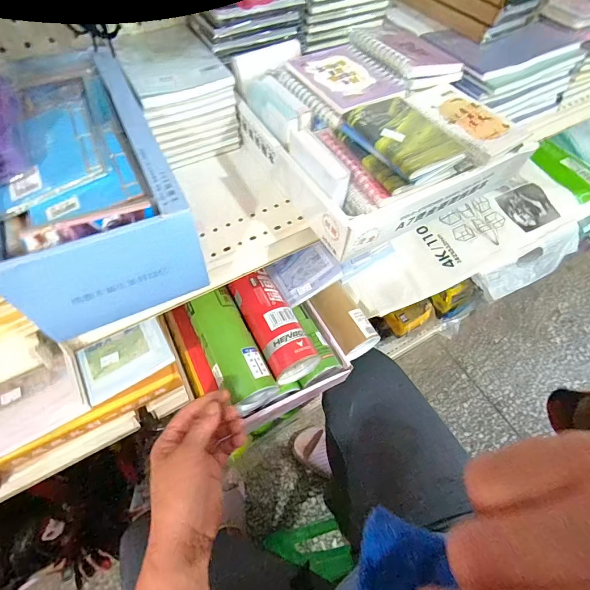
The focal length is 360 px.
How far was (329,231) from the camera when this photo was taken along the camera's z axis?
34.3 cm

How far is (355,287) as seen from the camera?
23.75 inches

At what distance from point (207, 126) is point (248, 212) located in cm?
11.5

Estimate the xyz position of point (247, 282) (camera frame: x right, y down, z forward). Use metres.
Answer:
(-0.066, -0.019, 0.493)

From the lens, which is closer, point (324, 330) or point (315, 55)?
point (315, 55)

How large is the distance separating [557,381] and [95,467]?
1248 mm

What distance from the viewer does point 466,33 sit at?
465 mm

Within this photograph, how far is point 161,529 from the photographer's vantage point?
305 millimetres

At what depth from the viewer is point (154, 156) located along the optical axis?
0.953ft

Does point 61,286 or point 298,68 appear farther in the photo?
point 298,68

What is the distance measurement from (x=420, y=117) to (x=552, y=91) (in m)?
0.30

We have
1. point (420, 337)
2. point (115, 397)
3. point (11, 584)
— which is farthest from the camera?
point (420, 337)

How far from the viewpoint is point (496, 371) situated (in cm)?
113.6

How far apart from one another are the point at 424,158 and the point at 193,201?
0.25 meters

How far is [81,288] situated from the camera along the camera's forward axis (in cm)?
26.9

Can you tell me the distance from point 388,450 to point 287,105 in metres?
0.47

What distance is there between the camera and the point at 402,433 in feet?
1.76

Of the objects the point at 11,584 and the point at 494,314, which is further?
the point at 494,314

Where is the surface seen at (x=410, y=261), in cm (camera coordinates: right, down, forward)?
(19.6, -6.0, 60.5)

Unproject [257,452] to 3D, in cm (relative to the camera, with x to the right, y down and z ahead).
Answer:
(-10.0, 42.3, 100.1)

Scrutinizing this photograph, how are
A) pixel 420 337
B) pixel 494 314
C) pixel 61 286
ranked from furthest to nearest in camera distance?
pixel 494 314, pixel 420 337, pixel 61 286

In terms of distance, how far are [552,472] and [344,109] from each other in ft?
1.11

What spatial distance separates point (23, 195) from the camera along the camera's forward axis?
10.89 inches
